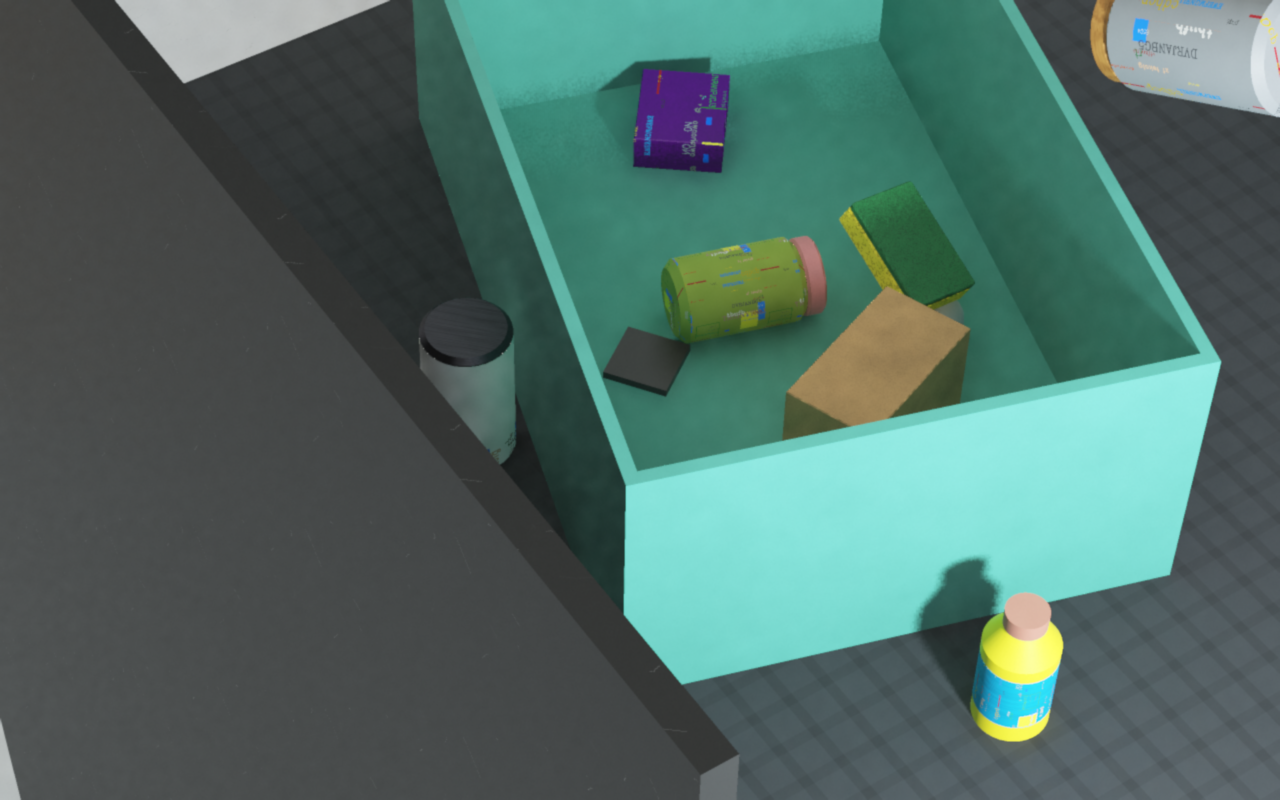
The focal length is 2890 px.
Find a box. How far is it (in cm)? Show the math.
Position in the image: (681, 121)
Endpoints: (637, 117), (725, 124)
Size in pixels = √((725 − 637)² + (124 − 117)²) = 88 px
Actual size ≈ 7.0 cm
Distance from the camera = focal length × actual size / size in pixels = 2890 × 7.0 / 88 = 229.9 cm
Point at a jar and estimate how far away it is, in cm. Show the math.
Position in the image: (743, 288)
Endpoints: (664, 303), (824, 272)
Size in pixels = √((824 − 664)² + (303 − 272)²) = 163 px
Actual size ≈ 12.1 cm
Distance from the camera = focal length × actual size / size in pixels = 2890 × 12.1 / 163 = 214.5 cm
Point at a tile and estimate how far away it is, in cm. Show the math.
Position in the image: (646, 361)
Endpoints: (614, 351), (678, 371)
Size in pixels = √((678 − 614)² + (371 − 351)²) = 67 px
Actual size ≈ 5.1 cm
Distance from the camera = focal length × actual size / size in pixels = 2890 × 5.1 / 67 = 220.0 cm
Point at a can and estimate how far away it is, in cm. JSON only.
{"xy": [473, 367], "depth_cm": 199.9}
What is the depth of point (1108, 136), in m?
2.338
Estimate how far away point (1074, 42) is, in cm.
241.5
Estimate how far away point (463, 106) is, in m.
2.111
